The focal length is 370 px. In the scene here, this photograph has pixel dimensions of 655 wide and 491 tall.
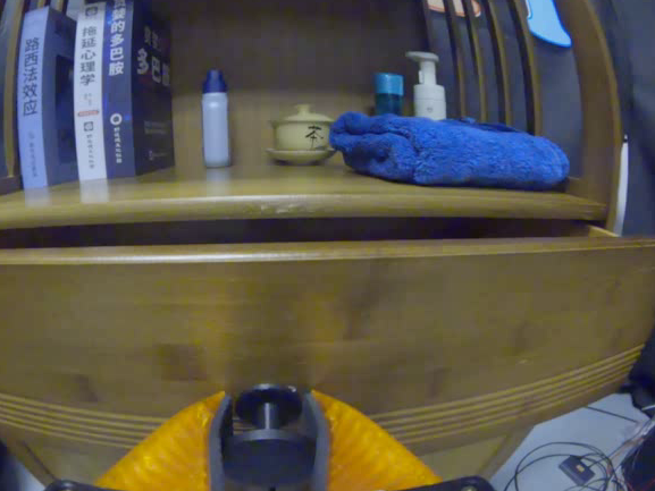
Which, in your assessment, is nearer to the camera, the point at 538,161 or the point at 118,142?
the point at 538,161

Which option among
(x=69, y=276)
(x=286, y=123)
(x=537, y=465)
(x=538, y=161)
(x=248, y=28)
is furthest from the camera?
(x=537, y=465)

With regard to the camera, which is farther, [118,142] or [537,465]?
[537,465]

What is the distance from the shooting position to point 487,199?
213 millimetres

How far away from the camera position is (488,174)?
0.800 ft

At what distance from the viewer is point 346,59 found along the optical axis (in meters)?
0.49

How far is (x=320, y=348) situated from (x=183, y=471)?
6.5 centimetres

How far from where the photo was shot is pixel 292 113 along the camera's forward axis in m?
0.50

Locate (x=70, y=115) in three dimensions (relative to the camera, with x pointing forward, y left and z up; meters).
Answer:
(0.321, 0.280, 0.177)

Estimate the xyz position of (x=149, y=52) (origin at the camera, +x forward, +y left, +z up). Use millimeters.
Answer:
(345, 197, 267)

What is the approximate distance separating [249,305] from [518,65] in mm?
406

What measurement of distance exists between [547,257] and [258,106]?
0.47 m

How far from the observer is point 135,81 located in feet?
1.04

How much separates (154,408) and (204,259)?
0.239ft

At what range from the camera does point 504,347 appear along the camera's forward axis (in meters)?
0.14

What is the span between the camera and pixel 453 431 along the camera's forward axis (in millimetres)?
148

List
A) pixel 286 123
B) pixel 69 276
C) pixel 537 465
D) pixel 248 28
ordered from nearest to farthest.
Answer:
1. pixel 69 276
2. pixel 286 123
3. pixel 248 28
4. pixel 537 465

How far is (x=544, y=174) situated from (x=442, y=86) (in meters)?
0.26

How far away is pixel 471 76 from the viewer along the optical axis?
0.41 metres

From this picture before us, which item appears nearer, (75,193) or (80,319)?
(80,319)

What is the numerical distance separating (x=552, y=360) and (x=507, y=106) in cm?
32.2

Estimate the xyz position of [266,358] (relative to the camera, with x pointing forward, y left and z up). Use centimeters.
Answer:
(12.0, 2.0, -4.5)

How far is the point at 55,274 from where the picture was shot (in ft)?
0.32
